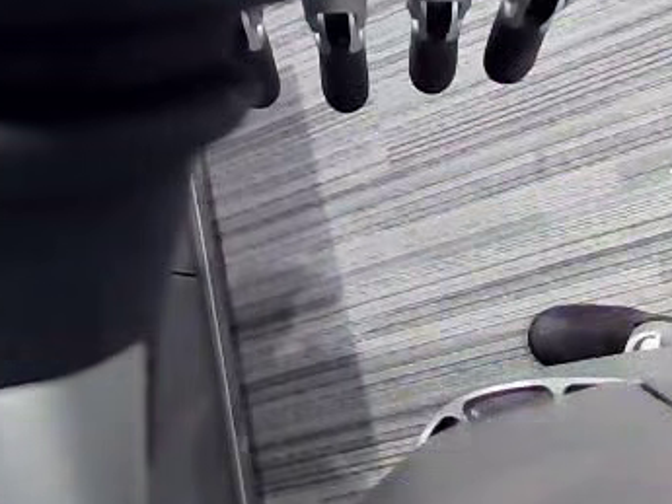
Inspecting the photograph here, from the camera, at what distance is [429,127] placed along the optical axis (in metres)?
0.663

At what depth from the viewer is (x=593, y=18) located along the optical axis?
1.959 feet

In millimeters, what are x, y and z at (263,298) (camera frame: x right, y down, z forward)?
(-88, 56, 730)

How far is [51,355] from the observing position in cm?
5.6

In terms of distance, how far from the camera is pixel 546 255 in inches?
23.16

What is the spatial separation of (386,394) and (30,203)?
62.1 centimetres

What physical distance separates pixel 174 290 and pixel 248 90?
0.384m

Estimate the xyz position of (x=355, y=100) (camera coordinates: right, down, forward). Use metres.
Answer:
(0.005, -0.043, 0.163)

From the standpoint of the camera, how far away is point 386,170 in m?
0.680

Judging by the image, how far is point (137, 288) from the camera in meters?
0.061

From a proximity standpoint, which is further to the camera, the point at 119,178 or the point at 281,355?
the point at 281,355

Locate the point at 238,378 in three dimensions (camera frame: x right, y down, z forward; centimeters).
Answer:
(-11.8, 15.3, 73.2)

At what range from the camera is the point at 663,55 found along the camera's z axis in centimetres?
56.3

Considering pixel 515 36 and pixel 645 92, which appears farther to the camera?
pixel 645 92

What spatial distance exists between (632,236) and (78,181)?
590mm

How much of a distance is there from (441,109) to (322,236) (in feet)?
0.665

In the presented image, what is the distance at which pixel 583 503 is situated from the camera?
4.72 inches

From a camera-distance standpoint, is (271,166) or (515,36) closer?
(515,36)

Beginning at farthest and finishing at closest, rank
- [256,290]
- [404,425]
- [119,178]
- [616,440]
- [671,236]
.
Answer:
[256,290], [404,425], [671,236], [616,440], [119,178]

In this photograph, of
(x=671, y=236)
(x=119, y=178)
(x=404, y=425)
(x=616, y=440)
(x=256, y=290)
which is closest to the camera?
(x=119, y=178)

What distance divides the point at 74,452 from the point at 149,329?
0.014 metres

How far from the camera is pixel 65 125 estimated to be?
0.161 feet

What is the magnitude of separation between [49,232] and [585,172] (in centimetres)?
60.3
